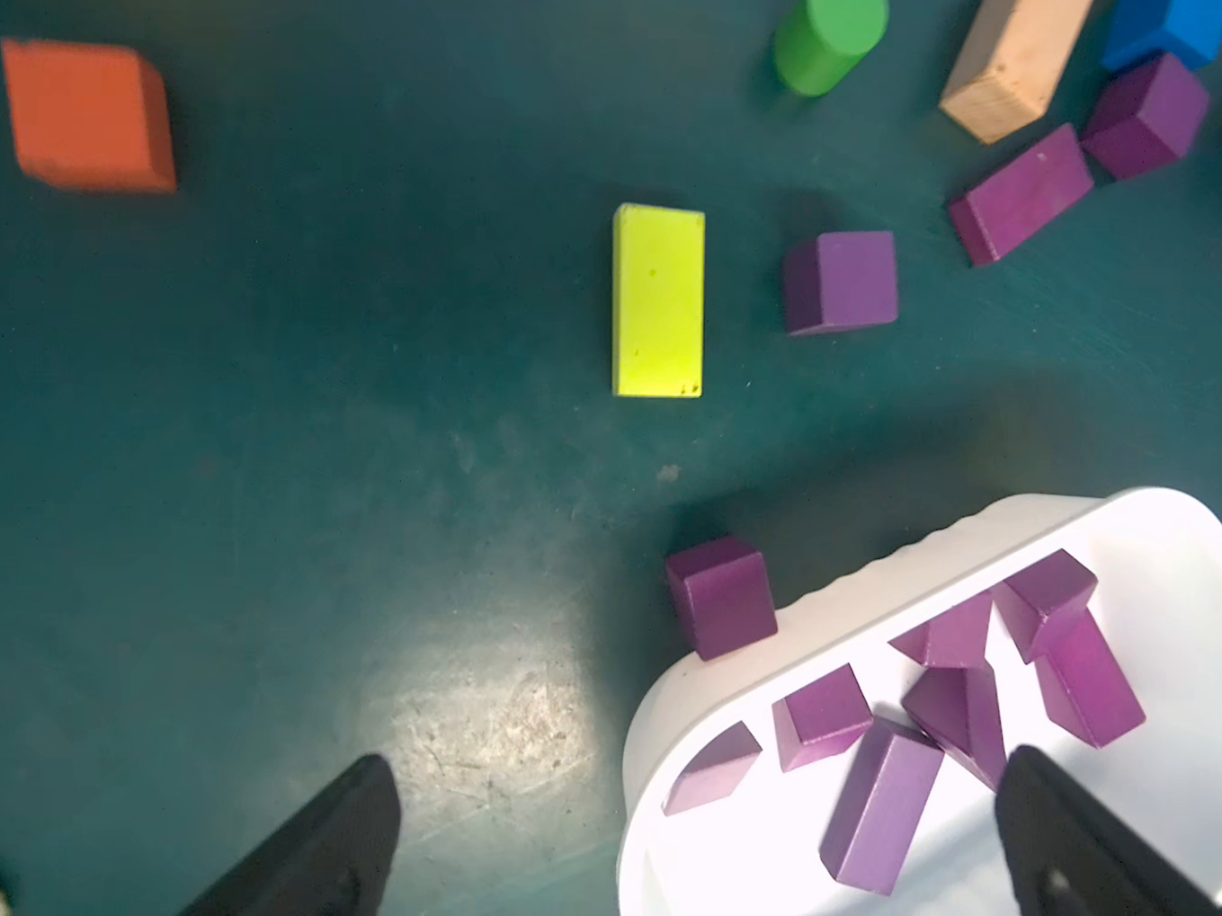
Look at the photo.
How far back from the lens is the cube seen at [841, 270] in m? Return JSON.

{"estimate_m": 0.206}

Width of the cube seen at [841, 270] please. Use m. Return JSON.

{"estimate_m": 0.039}

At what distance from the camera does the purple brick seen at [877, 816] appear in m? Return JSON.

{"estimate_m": 0.241}

